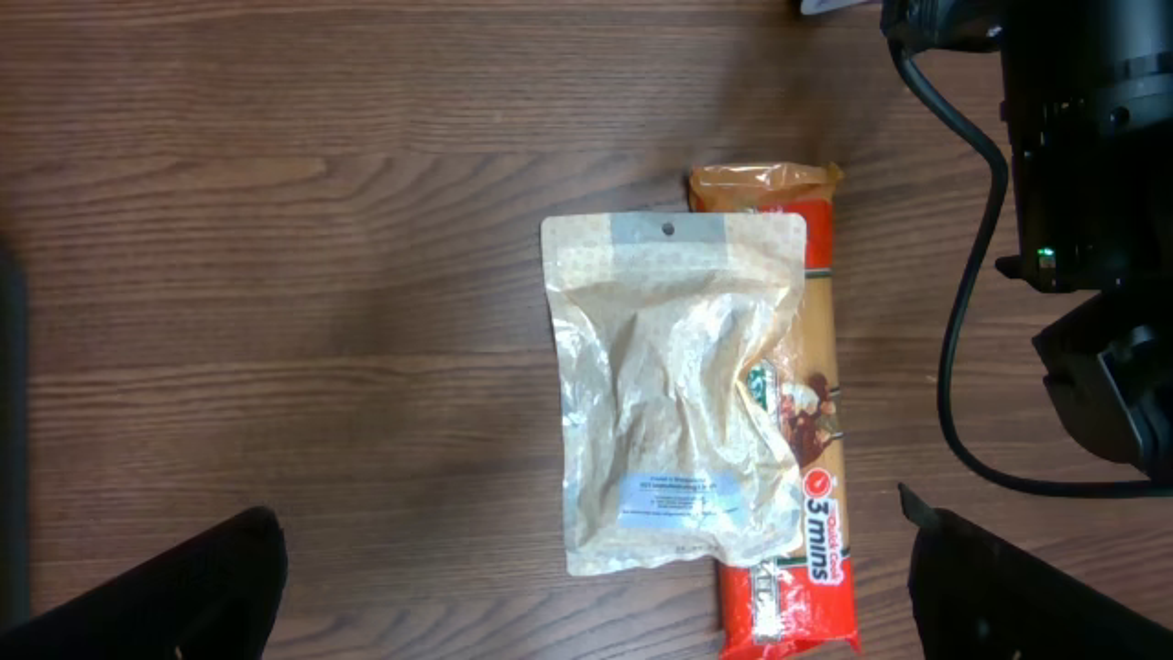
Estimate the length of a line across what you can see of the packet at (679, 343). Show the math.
Physical span ≈ 21.8 cm
Edge pixels: (672, 215), (692, 558)
Span in pixels = √((692 - 672)² + (558 - 215)²) = 344 px
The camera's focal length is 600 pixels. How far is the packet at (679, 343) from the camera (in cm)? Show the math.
Distance = focal length × physical span / span in pixels = 600 × 21.8 / 344 = 38.0 cm
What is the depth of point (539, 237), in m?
0.38
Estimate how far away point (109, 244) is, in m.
0.35
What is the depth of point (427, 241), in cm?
37.3
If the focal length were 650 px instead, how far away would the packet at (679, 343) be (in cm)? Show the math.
Distance = focal length × physical span / span in pixels = 650 × 21.8 / 344 = 41.2 cm
